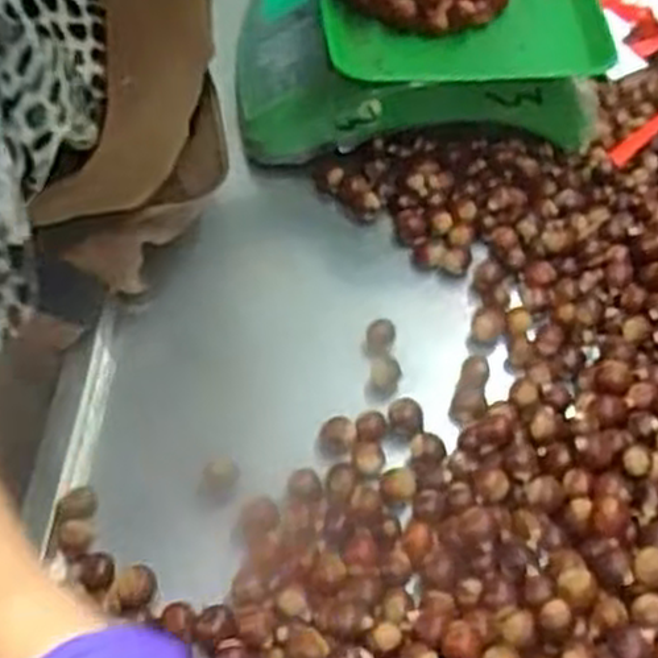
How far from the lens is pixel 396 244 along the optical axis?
79.0cm

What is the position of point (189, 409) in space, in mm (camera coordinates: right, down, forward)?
(-105, 60, 795)

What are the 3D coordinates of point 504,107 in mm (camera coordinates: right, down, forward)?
(138, -174, 793)

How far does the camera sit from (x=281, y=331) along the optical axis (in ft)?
2.526

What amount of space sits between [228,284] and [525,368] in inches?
9.56

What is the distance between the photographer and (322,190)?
32.68 inches

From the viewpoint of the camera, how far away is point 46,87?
43.7 centimetres

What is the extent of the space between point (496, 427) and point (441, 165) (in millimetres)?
264

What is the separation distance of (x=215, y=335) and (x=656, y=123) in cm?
40.9

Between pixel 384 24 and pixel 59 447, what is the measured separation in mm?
394

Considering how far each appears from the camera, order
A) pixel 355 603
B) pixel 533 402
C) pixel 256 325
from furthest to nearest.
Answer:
pixel 256 325 → pixel 533 402 → pixel 355 603

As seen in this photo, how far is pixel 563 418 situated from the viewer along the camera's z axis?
66.2cm

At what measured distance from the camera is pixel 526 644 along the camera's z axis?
55.7cm

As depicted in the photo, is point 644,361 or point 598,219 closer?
point 644,361

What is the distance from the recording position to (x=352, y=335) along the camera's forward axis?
30.04 inches

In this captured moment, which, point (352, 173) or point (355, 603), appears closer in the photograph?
point (355, 603)

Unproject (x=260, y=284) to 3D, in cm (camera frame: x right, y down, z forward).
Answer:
(-5.2, -3.5, 79.4)

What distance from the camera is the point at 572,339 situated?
706 millimetres

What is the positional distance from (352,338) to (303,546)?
0.196 metres

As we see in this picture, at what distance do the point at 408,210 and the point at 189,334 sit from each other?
191 millimetres

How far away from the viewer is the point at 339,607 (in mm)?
571

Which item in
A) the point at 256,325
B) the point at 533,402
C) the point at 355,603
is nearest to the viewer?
the point at 355,603

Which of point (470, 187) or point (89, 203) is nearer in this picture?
point (89, 203)
